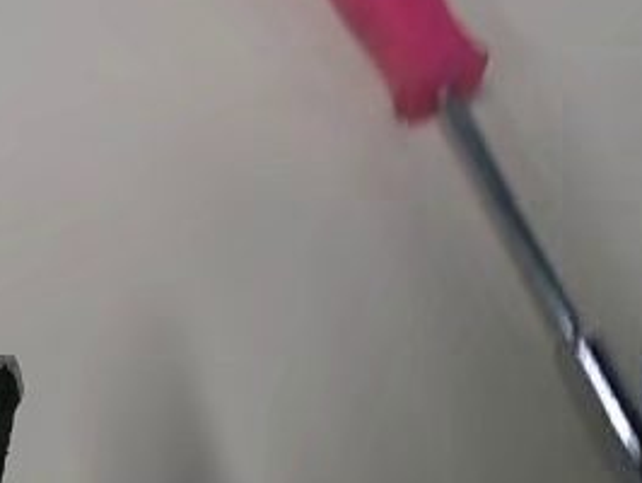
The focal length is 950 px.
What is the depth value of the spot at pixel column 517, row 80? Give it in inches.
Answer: Approx. 8.0 inches
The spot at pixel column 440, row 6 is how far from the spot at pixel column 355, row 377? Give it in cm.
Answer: Approx. 7.7 centimetres
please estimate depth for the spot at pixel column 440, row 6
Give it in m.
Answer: Approx. 0.195 metres
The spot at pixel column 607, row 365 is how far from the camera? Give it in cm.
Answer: Approx. 17.1 centimetres
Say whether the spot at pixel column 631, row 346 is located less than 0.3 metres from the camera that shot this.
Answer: Yes
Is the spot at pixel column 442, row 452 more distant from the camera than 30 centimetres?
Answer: No
